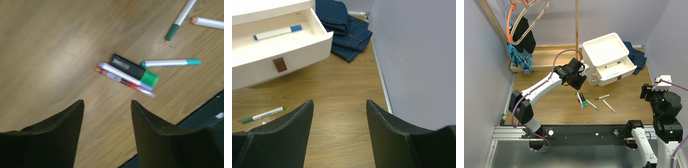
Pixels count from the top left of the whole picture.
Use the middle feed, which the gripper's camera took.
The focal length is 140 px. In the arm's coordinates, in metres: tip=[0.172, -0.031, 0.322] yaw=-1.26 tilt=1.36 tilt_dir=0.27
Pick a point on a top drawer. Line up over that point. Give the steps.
Top drawer: pixel (284, 52)
Where the gripper would land: (327, 138)
Gap right in the picture ≈ -0.101 m
Gap up in the picture ≈ 0.133 m
Picture right, in the arm's axes = (cos(yaw), sin(yaw)) = (cos(-1.26), sin(-1.26)) = (0.306, -0.952)
Picture up, in the arm's axes = (-sin(yaw), cos(yaw)) = (0.952, 0.306)
Move = gap right · picture right + gap up · picture up = -0.101 · (0.306, -0.952) + 0.133 · (0.952, 0.306) = (0.096, 0.137) m
Target = tip + move = (0.172, -0.031) + (0.096, 0.137) = (0.268, 0.106) m
Distance to move = √(0.096² + 0.137²) = 0.167 m
Lined up already (within 0.02 m)? 0.167 ≥ 0.02, so no
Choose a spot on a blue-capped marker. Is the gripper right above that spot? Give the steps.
Blue-capped marker: pixel (277, 32)
Where the gripper would land: (327, 138)
Gap right in the picture ≈ -0.151 m
Gap up in the picture ≈ 0.244 m
Picture right, in the arm's axes = (cos(yaw), sin(yaw)) = (cos(-1.26), sin(-1.26)) = (0.306, -0.952)
Picture up, in the arm's axes = (-sin(yaw), cos(yaw)) = (0.952, 0.306)
Move = gap right · picture right + gap up · picture up = -0.151 · (0.306, -0.952) + 0.244 · (0.952, 0.306) = (0.186, 0.218) m
Target = tip + move = (0.172, -0.031) + (0.186, 0.218) = (0.358, 0.187) m
Distance to move = √(0.186² + 0.218²) = 0.287 m
Lined up (within 0.02 m)? 0.287 ≥ 0.02, so no
